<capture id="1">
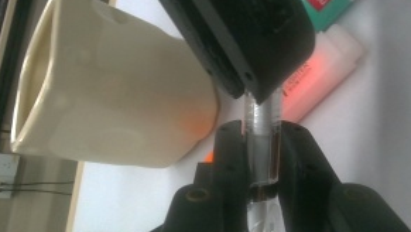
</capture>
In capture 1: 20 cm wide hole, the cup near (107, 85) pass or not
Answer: Yes.
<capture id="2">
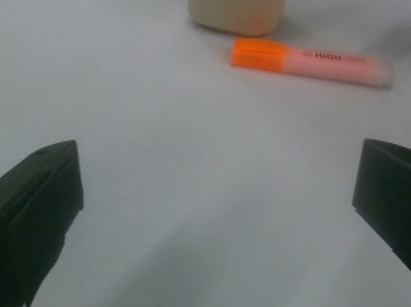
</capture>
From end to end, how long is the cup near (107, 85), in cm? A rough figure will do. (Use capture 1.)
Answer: A ruler laid along the cup near (107, 85) would read about 14 cm.
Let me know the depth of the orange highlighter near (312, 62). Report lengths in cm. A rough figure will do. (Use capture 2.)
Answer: The orange highlighter near (312, 62) sits 23 cm from the camera.
